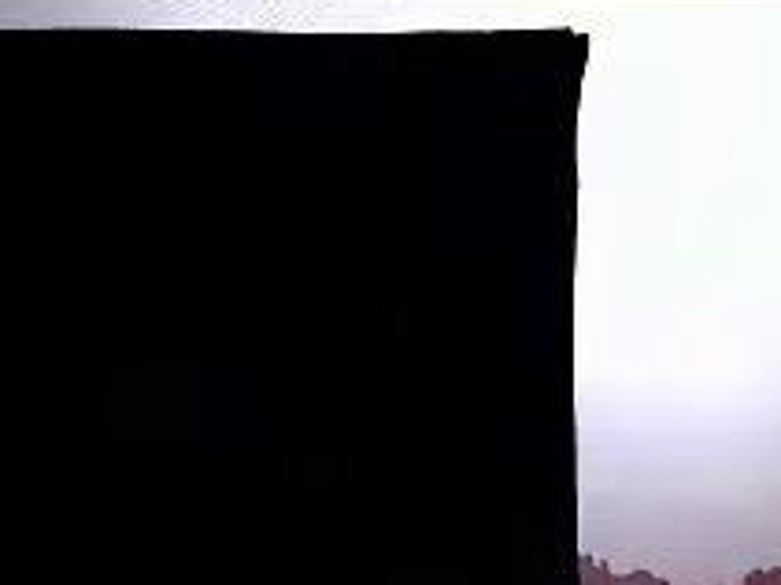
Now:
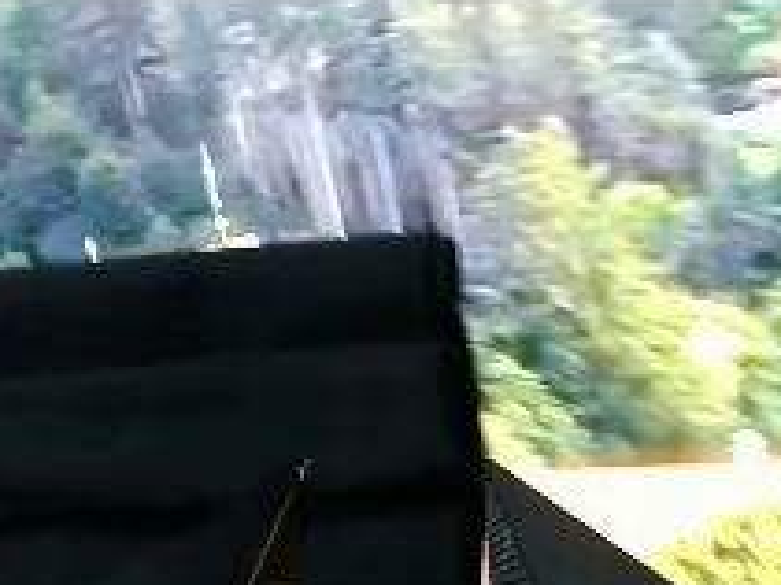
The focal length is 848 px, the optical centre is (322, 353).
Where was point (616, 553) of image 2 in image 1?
on the gripper
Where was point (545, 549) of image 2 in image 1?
on the gripper
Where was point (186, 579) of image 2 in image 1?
on the gripper
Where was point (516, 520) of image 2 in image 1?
on the gripper
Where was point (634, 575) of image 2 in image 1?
on the gripper
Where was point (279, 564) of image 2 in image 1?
on the gripper
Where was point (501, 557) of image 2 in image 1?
on the gripper
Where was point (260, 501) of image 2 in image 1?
on the gripper
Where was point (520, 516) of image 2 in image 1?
on the gripper
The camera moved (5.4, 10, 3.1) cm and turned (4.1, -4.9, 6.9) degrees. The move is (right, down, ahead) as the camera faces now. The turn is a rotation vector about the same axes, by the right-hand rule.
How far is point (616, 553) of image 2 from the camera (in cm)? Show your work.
Match in image 1: it moves with the camera, so can't triangulate
Estimated depth: about 12.2 cm
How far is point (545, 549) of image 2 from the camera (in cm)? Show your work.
Match in image 1: it moves with the camera, so can't triangulate
Estimated depth: about 12.3 cm
